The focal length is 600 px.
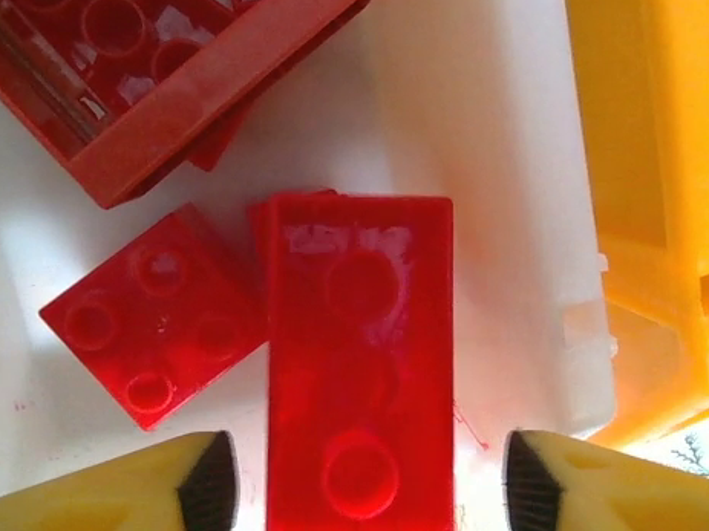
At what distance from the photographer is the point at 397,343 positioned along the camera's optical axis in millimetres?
101

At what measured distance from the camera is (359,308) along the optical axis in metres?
0.10

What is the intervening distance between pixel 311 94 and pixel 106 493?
0.11m

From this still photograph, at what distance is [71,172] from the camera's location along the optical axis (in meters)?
0.09

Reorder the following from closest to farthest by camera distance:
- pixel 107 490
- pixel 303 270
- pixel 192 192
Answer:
pixel 107 490 < pixel 303 270 < pixel 192 192

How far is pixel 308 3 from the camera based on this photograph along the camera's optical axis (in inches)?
3.65

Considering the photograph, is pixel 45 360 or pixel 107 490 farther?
pixel 45 360

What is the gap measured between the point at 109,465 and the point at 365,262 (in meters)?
0.05

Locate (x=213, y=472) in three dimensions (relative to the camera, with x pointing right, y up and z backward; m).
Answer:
(-0.020, -0.029, -0.085)

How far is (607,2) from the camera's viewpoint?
0.315ft

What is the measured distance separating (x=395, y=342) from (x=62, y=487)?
53 mm

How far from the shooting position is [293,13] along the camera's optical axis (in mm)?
93

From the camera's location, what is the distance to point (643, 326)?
0.11m

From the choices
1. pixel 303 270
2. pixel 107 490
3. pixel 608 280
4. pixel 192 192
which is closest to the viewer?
pixel 107 490

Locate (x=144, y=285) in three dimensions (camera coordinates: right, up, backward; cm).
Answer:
(-3.9, -0.4, -11.2)

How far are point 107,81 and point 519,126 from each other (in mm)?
82

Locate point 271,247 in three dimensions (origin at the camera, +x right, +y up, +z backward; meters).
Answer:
(-0.013, 0.003, -0.096)

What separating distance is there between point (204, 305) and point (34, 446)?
0.255 feet

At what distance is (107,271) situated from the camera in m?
0.11

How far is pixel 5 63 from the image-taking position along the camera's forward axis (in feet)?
0.34

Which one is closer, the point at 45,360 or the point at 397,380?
the point at 397,380

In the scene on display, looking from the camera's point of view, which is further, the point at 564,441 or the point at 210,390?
the point at 210,390

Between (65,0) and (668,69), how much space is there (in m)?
0.11
